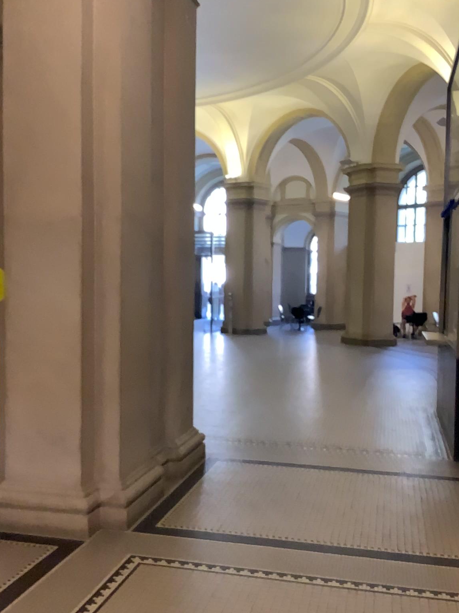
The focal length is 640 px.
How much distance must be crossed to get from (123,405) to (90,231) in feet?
4.04

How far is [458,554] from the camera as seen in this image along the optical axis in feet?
12.3

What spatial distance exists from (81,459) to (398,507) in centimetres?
220

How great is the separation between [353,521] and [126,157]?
282 cm

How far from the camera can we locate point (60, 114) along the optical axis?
157 inches

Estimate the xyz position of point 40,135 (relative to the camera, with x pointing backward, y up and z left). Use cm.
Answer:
(-401, 106, 118)

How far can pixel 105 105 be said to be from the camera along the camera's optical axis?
412 centimetres

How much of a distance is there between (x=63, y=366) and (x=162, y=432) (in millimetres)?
1204

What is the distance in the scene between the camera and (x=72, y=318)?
13.1 ft

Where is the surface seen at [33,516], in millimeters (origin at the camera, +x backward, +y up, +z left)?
(-4032, -1312, 1227)

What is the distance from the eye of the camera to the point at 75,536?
396cm

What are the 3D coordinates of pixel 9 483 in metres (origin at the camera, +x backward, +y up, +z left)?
(-4.12, -1.13, 1.41)

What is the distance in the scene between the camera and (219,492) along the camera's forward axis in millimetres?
4699

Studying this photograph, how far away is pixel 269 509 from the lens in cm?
437

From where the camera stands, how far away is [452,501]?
4.60 meters

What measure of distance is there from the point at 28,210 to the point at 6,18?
3.99 ft

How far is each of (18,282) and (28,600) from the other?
189 centimetres

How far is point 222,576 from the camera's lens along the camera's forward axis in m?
3.43
